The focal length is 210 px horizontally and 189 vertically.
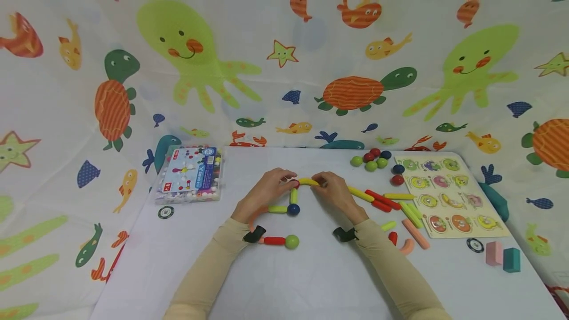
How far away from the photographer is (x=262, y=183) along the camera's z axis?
49.1 centimetres

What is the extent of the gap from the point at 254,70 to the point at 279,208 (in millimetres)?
381

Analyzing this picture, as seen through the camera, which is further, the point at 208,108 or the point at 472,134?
the point at 472,134

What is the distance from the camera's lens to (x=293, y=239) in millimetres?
506

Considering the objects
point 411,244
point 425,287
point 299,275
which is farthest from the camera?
point 411,244

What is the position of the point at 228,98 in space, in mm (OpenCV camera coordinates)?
(-155, -178, 533)

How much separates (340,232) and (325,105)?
14.64 inches

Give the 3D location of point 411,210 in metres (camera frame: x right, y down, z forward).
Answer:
(0.343, 0.157, 0.585)

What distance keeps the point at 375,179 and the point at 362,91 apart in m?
0.30

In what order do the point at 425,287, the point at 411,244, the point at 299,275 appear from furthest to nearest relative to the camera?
the point at 411,244
the point at 299,275
the point at 425,287

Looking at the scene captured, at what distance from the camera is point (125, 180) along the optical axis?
0.48 metres

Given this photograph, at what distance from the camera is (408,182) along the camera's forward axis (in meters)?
0.65

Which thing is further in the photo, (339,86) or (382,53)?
(339,86)

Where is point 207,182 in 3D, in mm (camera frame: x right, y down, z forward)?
(-228, 68, 577)

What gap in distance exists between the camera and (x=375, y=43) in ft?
1.37

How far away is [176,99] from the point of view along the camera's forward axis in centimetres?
54.4

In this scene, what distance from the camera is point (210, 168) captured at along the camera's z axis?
0.61 metres

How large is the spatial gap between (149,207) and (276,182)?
1.214 feet

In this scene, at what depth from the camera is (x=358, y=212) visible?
49.3 centimetres

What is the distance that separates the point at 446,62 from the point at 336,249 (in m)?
0.54

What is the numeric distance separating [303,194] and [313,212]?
0.07 m

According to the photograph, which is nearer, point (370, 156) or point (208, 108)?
point (208, 108)

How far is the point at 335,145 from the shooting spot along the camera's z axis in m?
0.72
